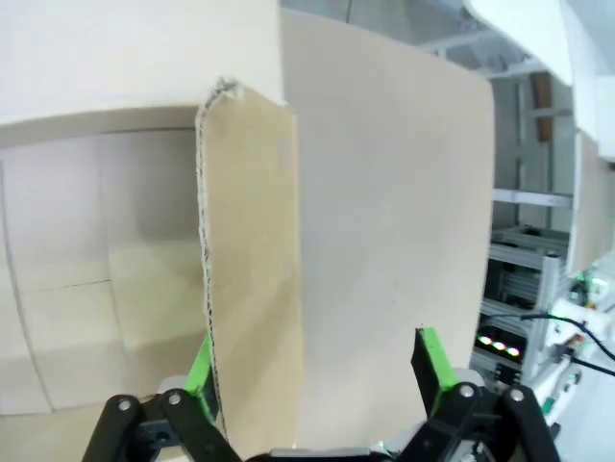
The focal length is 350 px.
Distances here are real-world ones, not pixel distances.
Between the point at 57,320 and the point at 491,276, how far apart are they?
5.943 feet

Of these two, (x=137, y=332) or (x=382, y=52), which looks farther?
(x=382, y=52)

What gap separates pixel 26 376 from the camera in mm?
228

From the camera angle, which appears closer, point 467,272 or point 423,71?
point 423,71

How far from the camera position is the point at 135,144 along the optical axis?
0.26 metres

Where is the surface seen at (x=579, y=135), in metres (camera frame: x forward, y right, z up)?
(0.935, 0.974, 0.370)

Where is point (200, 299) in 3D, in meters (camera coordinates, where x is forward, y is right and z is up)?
(0.308, -0.100, -0.057)

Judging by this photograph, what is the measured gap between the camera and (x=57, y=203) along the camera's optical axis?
23.1cm

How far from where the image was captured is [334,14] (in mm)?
1157

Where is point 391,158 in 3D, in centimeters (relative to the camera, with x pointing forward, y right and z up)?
(39.9, 9.9, 9.5)

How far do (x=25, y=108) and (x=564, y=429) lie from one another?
3.55 m

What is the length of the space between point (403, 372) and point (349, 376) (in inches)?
4.18

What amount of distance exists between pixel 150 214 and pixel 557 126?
8.860ft

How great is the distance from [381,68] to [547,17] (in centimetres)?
67.4

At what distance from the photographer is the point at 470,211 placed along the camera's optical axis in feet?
1.63

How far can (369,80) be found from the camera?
1.196 feet

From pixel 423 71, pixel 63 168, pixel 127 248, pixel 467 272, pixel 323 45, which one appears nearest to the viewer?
pixel 63 168

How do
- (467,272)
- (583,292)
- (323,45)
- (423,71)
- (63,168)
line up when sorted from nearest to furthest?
(63,168) < (323,45) < (423,71) < (467,272) < (583,292)

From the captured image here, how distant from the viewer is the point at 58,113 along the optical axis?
148mm

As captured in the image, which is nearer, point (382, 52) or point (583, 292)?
point (382, 52)

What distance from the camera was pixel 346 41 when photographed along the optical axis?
34.1cm

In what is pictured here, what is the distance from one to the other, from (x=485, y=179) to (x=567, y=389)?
179.4 centimetres

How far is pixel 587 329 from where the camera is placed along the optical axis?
3.379ft
